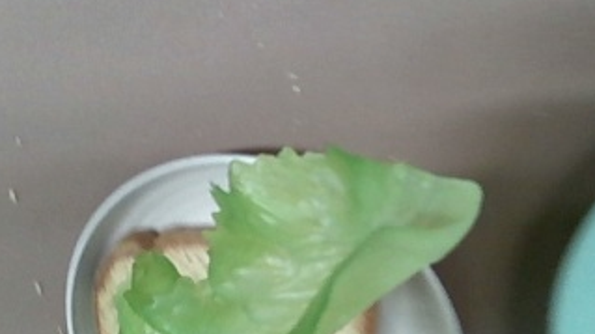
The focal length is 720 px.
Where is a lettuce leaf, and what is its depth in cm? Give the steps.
Pixel: (318, 232)
Edge pixels: (213, 196), (340, 325)
Size in the image = sqrt((340 - 213)^2 + (325 - 196)^2) = 181 px
Physical size ≈ 3.6 cm
Distance from the camera = focal length * physical size / size in the image = 720 * 3.6 / 181 = 14.3 cm
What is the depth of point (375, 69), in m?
0.308
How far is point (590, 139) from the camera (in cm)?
28.9
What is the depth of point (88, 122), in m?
0.358
